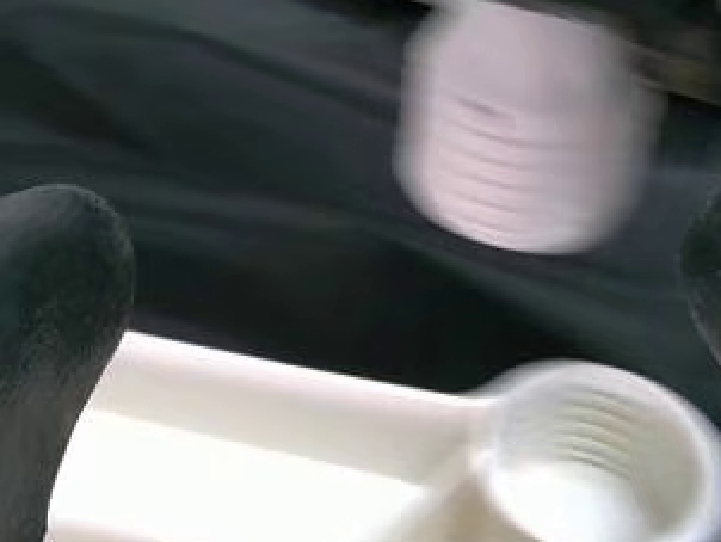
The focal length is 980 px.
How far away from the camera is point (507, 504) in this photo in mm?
234

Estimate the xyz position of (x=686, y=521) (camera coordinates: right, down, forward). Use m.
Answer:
(0.075, 0.057, 0.231)

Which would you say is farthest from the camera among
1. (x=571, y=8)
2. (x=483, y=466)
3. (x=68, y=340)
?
(x=483, y=466)

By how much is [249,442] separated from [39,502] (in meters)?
0.174

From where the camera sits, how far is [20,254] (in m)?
0.080

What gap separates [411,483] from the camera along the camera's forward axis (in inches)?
9.64

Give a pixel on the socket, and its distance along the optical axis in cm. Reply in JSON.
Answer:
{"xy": [593, 452], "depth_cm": 26.0}

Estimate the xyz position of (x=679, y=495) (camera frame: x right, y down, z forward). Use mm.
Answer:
(77, 54, 243)

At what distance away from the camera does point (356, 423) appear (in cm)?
25.4

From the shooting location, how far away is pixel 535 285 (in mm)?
312

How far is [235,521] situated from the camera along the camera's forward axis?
0.233 m

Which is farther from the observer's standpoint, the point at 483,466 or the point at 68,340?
the point at 483,466

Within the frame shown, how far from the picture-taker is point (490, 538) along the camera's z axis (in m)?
0.235

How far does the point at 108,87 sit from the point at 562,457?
0.795 ft

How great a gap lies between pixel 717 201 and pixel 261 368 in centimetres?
17.7

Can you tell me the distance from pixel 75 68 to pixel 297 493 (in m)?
0.241

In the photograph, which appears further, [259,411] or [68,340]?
[259,411]

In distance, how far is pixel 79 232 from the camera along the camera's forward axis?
9.0cm
